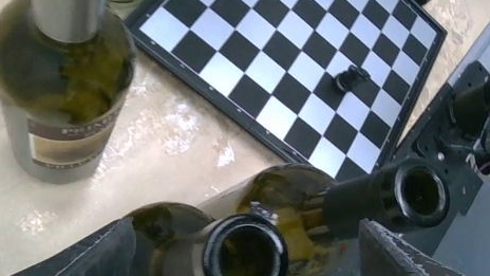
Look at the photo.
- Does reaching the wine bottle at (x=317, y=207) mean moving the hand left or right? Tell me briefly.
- Right, judging by the image.
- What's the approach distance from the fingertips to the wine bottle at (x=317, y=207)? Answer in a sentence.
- The wine bottle at (x=317, y=207) is 4.8cm ahead.
